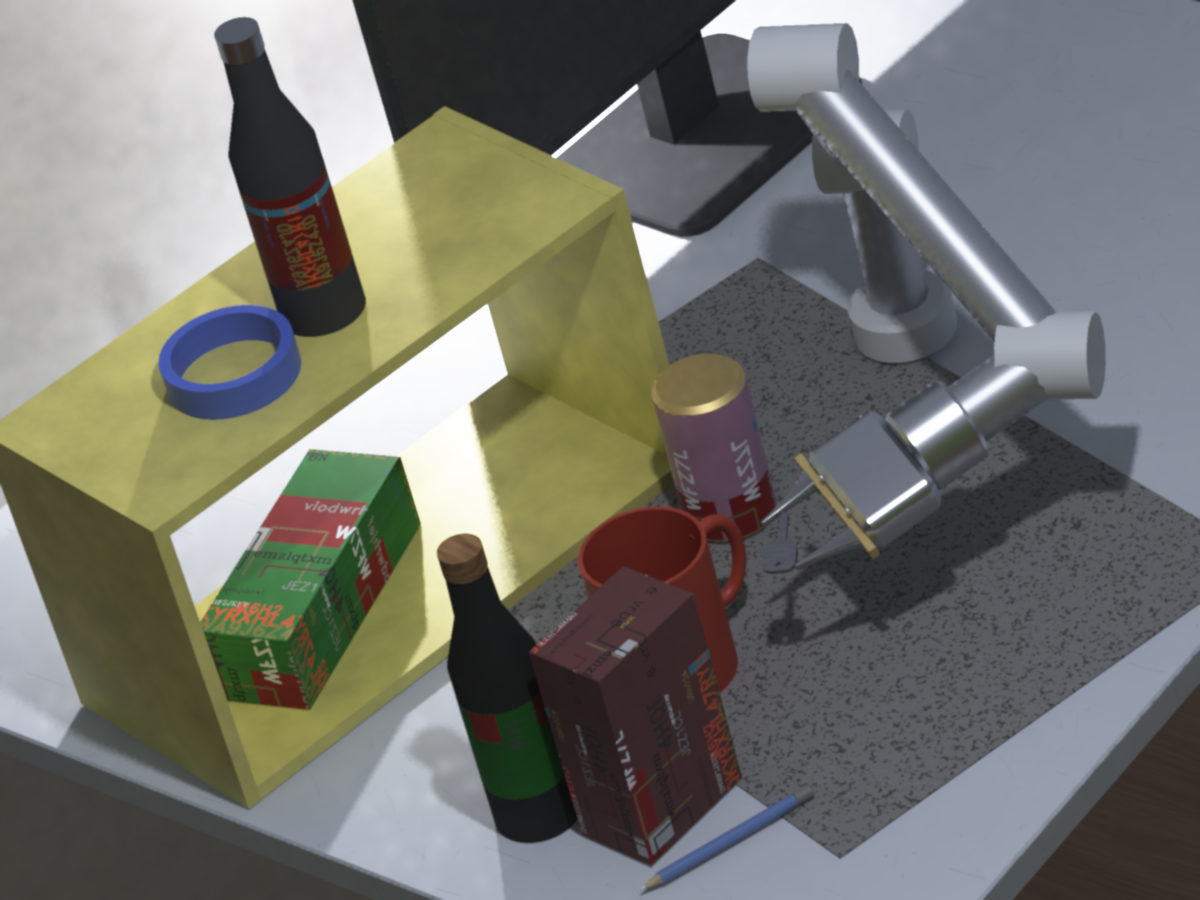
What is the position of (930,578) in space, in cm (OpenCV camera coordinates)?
(22.5, 8.8, 352.8)

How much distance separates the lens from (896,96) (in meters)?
3.985

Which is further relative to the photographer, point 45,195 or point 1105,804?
point 1105,804

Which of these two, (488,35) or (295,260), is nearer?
(295,260)

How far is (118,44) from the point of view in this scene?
12.446 ft

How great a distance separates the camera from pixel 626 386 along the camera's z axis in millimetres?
3664

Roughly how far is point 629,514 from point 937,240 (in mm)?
276

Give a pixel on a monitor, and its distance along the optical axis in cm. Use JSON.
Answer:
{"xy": [576, 74], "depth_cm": 385.5}

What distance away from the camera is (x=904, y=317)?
370.4cm

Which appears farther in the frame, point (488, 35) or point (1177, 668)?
point (488, 35)

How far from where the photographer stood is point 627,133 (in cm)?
400.7

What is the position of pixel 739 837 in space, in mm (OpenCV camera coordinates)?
(91, 251, 3360)

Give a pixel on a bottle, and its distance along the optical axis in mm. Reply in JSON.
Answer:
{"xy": [502, 701], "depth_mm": 3331}

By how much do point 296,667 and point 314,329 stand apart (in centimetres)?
23.4

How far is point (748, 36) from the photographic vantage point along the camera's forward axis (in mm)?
4093

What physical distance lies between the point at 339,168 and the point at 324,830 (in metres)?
0.737

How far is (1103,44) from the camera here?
398.0cm

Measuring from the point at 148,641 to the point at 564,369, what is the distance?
42.4 cm

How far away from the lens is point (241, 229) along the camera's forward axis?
12.971 feet
